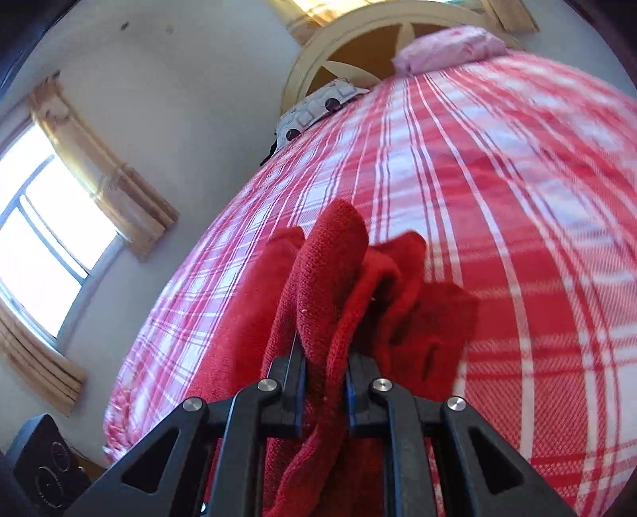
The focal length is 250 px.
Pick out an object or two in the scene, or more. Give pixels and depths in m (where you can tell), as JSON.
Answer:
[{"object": "red garment", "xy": [338, 271], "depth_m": 0.113}, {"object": "plaid bed", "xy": [497, 179], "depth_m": 0.194}, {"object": "dark box", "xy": [47, 461]}, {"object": "curtained window", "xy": [44, 222]}]

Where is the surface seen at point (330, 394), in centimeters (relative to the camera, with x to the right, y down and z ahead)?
(0.4, 4.5, 8.3)

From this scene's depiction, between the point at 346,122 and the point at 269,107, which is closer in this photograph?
the point at 346,122

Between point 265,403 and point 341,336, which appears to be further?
point 341,336

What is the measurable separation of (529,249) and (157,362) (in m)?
0.619

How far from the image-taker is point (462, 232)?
0.613 ft

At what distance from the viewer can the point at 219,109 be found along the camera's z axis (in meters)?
1.697

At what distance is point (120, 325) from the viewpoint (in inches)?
45.22

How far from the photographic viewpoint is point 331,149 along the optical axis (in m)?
0.597

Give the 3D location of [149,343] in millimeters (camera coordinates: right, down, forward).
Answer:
(-452, 183, 511)

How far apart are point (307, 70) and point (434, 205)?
1.694m

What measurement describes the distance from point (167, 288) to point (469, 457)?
2.966ft

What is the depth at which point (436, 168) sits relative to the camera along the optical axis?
269mm

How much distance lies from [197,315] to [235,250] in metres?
0.165

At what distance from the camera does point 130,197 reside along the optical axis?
1155 mm

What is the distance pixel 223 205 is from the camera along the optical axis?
5.849 feet

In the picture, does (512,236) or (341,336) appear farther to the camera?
(512,236)

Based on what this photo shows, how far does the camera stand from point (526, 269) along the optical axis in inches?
4.97
